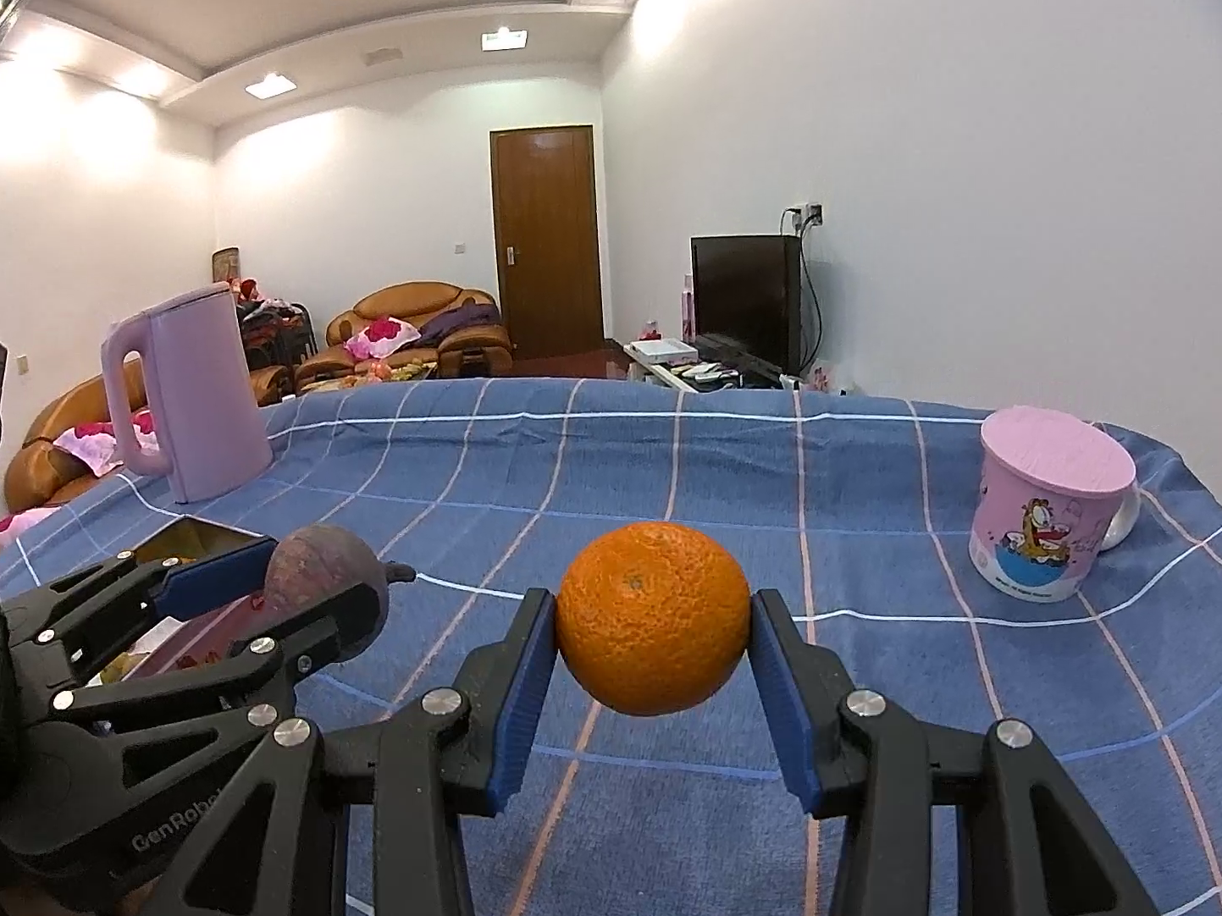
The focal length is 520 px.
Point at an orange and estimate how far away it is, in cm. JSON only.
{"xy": [654, 600], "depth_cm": 10.4}
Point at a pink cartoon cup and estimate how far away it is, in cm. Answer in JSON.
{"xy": [1058, 482], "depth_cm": 19.8}
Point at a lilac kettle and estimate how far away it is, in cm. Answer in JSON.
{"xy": [207, 386], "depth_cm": 38.4}
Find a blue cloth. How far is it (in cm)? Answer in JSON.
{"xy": [654, 852], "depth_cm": 13.6}
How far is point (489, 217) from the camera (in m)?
3.834
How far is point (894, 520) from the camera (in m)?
0.318
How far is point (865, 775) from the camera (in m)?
0.061
